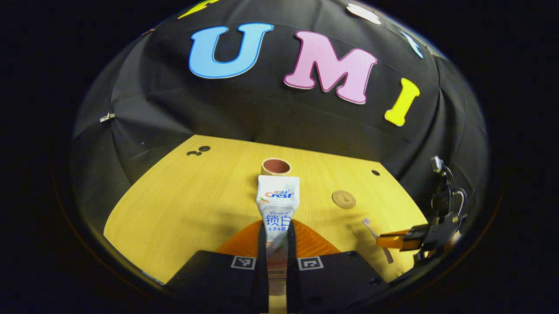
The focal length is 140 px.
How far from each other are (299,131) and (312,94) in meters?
0.19

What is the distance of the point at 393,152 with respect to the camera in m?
0.64

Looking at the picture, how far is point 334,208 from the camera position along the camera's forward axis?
0.38 meters

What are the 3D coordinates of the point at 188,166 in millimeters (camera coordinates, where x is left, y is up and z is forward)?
(332, -30, 435)

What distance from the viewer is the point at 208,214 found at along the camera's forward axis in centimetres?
28.7

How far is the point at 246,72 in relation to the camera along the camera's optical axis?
40.8 cm

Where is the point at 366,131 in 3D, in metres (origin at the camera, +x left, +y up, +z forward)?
(-0.424, 0.154, 0.567)

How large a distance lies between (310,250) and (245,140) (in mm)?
635

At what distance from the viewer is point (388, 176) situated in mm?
604

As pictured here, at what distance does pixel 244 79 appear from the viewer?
43.0 cm

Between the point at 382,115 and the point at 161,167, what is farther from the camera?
the point at 382,115

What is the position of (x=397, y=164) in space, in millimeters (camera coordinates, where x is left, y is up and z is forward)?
(-789, -38, 685)

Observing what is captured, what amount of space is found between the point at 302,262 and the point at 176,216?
336 mm

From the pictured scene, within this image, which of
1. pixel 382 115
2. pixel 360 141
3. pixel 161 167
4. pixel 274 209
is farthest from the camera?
pixel 360 141

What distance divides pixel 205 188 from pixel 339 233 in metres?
0.40

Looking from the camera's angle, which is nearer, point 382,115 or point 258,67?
point 258,67

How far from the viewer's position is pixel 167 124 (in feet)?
1.73

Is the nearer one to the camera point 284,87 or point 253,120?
point 284,87

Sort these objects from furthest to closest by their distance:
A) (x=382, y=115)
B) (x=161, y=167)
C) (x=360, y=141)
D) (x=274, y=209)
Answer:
(x=360, y=141)
(x=382, y=115)
(x=161, y=167)
(x=274, y=209)

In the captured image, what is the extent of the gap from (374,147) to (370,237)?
1.805ft

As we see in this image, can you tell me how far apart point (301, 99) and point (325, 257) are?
1.787 ft

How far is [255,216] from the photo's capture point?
322mm

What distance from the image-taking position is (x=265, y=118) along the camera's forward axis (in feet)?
1.85
